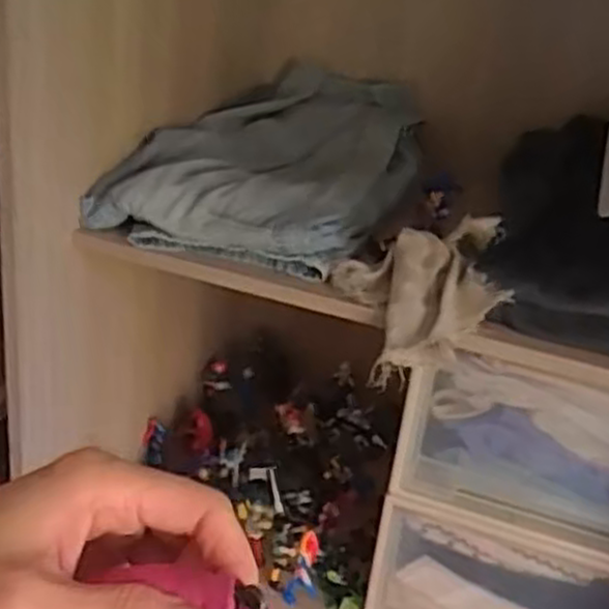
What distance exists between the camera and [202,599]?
254 mm

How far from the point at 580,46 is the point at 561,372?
0.894 metres

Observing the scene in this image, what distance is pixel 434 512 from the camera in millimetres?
914

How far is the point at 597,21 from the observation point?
4.567 ft

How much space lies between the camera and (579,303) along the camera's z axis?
74.6 cm

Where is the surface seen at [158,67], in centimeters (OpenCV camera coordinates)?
(-18.7, -30.5, 102.5)

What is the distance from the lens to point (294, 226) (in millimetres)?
793

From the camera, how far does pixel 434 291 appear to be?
79.2cm

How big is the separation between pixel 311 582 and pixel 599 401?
0.454m

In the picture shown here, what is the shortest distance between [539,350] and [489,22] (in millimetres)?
849

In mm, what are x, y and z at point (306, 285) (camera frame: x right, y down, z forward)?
(2, -19, 794)

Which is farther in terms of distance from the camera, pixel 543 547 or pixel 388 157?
pixel 388 157

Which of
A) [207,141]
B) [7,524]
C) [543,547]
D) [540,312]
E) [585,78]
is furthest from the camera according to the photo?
[585,78]

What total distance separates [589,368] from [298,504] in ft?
1.563

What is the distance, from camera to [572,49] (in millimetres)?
1461

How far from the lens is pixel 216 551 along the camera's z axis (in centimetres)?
26.6

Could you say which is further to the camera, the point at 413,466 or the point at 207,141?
the point at 207,141

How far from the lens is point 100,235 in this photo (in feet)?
2.844

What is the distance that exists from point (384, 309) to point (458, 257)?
0.099 metres

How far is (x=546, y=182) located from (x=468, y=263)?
171 millimetres

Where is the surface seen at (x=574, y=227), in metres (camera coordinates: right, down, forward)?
(0.277, -0.079, 0.828)

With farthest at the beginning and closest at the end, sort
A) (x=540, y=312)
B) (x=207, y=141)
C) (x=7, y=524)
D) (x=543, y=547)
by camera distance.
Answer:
(x=207, y=141) → (x=543, y=547) → (x=540, y=312) → (x=7, y=524)

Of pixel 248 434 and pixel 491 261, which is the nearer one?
pixel 491 261
